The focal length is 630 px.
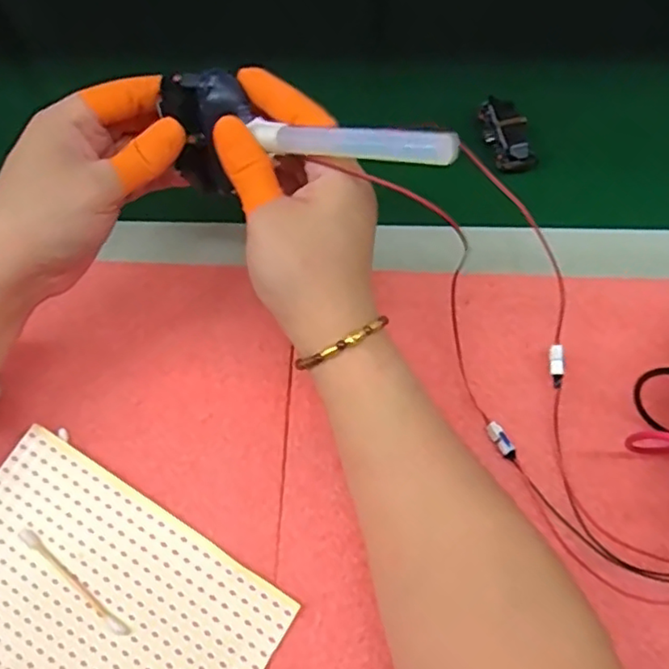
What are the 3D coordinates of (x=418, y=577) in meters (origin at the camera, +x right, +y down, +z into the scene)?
(0.034, 0.097, 0.251)

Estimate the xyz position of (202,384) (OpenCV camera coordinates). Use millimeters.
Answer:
(-73, 28, 348)

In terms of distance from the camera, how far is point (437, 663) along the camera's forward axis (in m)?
0.243

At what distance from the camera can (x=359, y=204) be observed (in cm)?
27.9

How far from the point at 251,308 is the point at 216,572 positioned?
0.468 ft

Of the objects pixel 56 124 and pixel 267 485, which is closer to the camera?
pixel 56 124

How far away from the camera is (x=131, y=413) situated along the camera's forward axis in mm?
344

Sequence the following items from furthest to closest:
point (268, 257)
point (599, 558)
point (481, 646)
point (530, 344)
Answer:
1. point (530, 344)
2. point (599, 558)
3. point (268, 257)
4. point (481, 646)

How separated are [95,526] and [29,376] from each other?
98 millimetres

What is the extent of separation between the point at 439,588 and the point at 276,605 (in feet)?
0.317

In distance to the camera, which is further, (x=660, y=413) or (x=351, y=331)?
(x=660, y=413)

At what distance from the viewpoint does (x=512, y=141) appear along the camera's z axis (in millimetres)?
396

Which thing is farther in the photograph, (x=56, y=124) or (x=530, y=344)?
(x=530, y=344)

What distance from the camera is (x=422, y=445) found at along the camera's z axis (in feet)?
0.867

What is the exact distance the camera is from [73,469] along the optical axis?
32.8cm

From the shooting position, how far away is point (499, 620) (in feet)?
0.787

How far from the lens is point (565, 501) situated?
32.2 centimetres

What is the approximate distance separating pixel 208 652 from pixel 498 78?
39.9 centimetres

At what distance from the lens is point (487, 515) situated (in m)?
0.252

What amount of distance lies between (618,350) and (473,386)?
8.5 centimetres

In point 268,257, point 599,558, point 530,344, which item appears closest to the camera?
point 268,257

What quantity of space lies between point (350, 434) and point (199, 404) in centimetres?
11.1

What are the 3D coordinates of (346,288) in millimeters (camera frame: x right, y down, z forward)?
(5, -20, 272)
